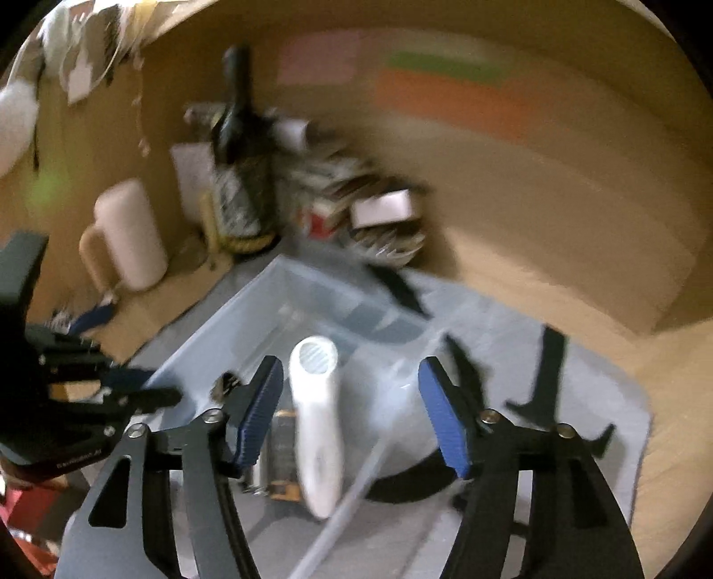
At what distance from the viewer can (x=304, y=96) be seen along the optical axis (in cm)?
35.1

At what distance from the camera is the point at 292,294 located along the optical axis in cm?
26.9

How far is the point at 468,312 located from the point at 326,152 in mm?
282

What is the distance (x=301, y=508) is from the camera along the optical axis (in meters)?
0.163

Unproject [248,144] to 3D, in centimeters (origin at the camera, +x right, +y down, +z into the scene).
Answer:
(-10.6, -15.9, 24.5)

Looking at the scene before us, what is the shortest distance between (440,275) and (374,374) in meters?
0.222

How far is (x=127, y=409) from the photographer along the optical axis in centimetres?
12.0

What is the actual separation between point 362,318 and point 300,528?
186 millimetres

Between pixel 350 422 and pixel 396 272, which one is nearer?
pixel 350 422

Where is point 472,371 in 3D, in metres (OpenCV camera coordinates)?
(0.129, 0.079, 0.261)

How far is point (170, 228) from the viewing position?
387 millimetres

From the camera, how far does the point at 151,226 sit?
30.3 cm

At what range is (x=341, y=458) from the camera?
18.0cm

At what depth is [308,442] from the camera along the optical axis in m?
0.181

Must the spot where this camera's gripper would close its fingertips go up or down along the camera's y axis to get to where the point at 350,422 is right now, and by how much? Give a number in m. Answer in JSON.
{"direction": "down", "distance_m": 0.072}

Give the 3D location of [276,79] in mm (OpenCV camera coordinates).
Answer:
(-124, -368, 349)

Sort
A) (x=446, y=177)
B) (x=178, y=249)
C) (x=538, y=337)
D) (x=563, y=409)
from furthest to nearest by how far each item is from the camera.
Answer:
(x=178, y=249) > (x=446, y=177) > (x=538, y=337) > (x=563, y=409)

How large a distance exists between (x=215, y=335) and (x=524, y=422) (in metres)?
0.301

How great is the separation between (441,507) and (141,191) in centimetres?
47.4

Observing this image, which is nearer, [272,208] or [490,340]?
[490,340]

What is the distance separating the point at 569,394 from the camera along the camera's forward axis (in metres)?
0.230

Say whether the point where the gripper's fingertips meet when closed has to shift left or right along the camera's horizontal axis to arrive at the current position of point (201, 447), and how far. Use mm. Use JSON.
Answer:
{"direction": "left", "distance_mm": 41}

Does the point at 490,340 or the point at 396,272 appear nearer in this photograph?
the point at 490,340

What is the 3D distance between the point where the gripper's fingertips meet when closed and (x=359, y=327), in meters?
0.123

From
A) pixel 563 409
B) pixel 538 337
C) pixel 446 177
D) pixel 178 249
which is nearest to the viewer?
pixel 563 409

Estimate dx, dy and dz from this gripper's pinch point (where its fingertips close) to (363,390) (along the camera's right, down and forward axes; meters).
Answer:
(0.012, 0.050, 0.115)

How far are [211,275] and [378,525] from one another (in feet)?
1.209
